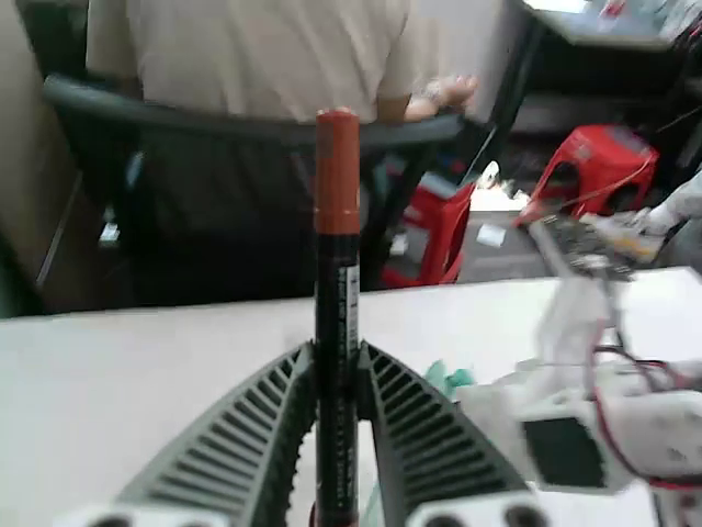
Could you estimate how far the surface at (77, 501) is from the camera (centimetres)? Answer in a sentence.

It's 39.9 cm away.

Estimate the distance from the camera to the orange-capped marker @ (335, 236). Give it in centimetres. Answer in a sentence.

It's 12.2 cm away.

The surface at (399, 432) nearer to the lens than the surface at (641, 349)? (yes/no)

Yes

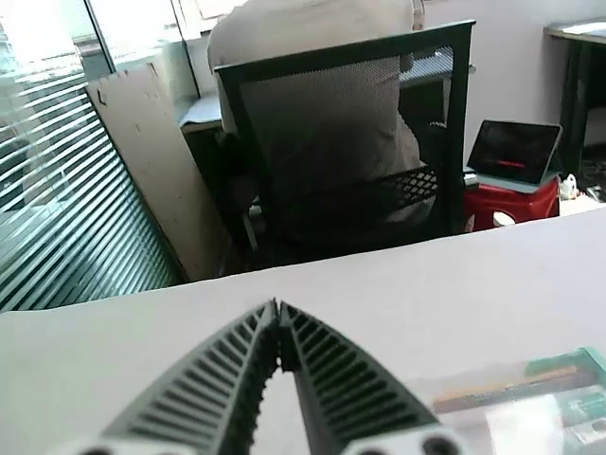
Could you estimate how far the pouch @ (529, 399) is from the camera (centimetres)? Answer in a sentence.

It's 34.2 cm away.

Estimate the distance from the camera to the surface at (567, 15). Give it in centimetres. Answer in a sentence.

It's 202.4 cm away.

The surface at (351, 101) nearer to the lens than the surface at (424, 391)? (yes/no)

No

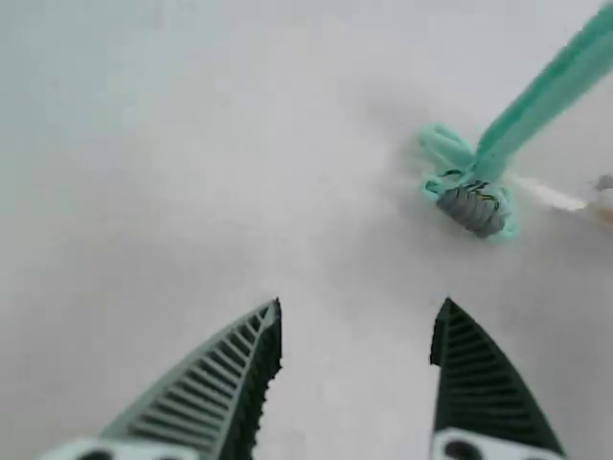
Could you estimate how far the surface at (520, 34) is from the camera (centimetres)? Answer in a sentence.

It's 27.9 cm away.

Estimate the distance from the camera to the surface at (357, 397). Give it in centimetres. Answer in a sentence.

It's 23.8 cm away.

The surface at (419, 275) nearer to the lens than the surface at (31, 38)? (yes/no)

Yes

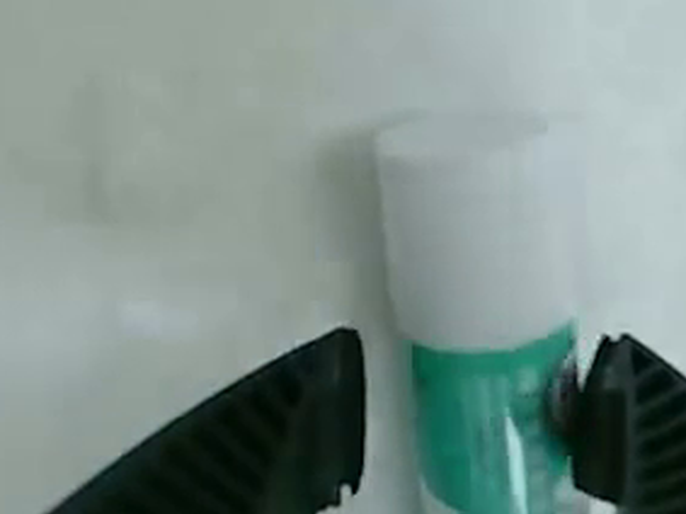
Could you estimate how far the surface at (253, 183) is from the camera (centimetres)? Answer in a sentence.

It's 14.4 cm away.

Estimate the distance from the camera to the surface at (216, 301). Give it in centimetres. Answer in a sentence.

It's 15.0 cm away.

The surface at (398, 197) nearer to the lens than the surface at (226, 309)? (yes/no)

Yes

